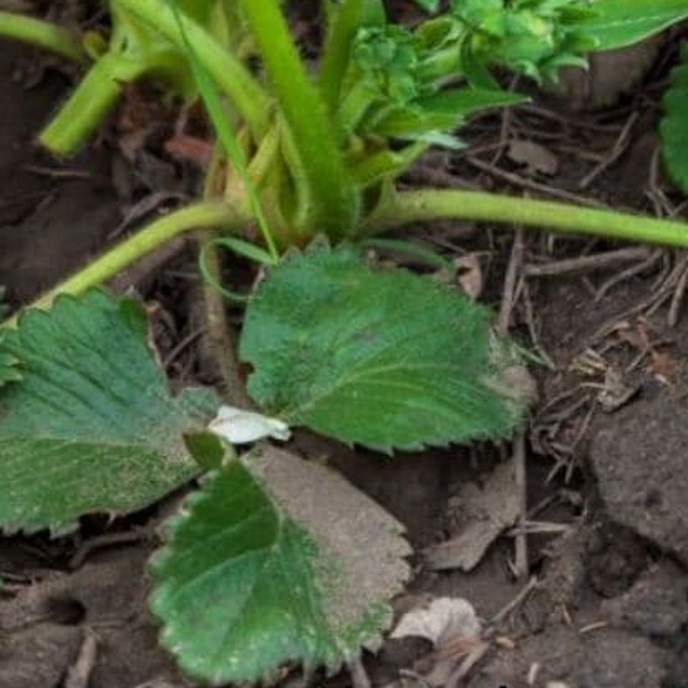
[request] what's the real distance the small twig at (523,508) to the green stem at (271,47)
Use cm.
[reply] 9.3 centimeters
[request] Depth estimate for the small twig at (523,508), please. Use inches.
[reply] 21.3 inches
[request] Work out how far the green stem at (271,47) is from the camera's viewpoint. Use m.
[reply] 0.534 meters
